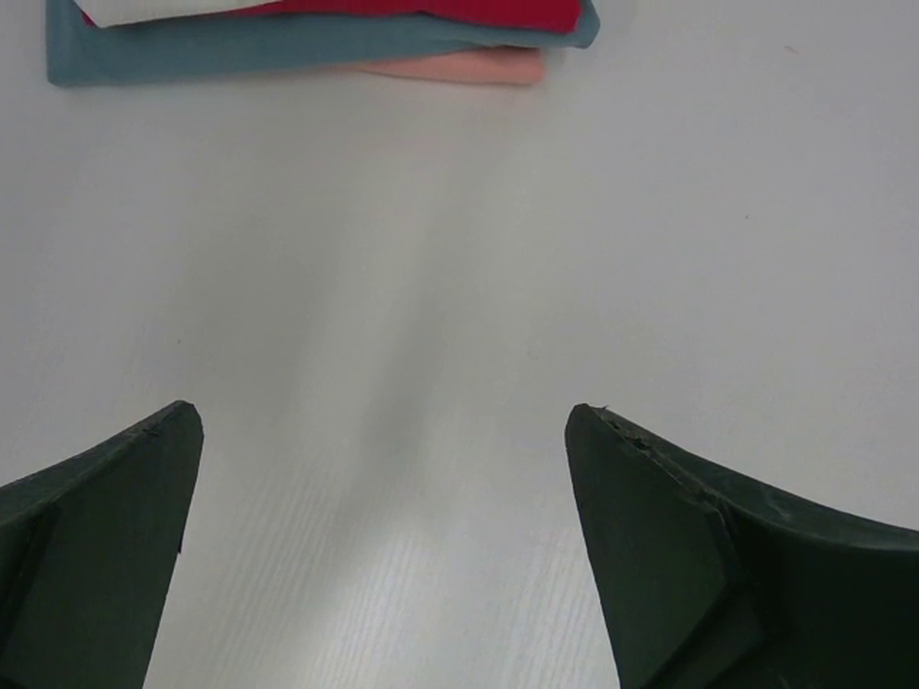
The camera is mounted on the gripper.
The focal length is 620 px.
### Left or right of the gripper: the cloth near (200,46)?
I'm going with left.

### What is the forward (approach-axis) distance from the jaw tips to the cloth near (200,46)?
Around 22.6 cm to go.

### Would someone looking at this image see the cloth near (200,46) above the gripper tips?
Yes.

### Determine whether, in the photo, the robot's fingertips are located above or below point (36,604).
The robot's fingertips appear above point (36,604) in the photo.

